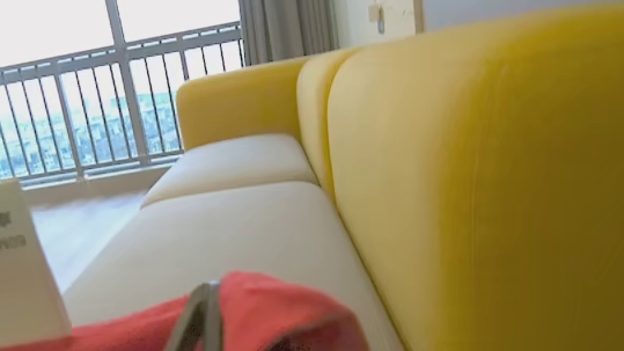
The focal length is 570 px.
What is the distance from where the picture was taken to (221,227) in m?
1.190

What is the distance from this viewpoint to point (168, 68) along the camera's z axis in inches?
149.28

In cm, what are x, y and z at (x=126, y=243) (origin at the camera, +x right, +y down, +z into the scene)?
(-39.9, 14.5, 118.6)

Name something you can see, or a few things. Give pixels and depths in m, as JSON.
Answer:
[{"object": "yellow backrest", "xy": [556, 213], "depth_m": 0.510}]

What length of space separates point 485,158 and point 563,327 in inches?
6.52

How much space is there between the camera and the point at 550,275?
0.520 metres

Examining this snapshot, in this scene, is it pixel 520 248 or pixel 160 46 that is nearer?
pixel 520 248

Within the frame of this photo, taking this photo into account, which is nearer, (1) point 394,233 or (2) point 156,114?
(1) point 394,233

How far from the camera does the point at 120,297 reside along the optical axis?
86.3 cm

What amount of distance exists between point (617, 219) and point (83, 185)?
12.114 feet

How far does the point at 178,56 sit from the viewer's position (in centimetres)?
377.6

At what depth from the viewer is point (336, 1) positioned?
10.809 feet

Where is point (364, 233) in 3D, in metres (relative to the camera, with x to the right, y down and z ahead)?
(0.090, 0.104, 1.039)

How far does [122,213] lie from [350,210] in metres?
2.257

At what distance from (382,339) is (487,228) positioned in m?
0.219

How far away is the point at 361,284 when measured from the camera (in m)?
0.850

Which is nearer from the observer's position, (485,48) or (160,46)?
(485,48)

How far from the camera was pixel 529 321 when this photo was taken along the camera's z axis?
1.739 feet
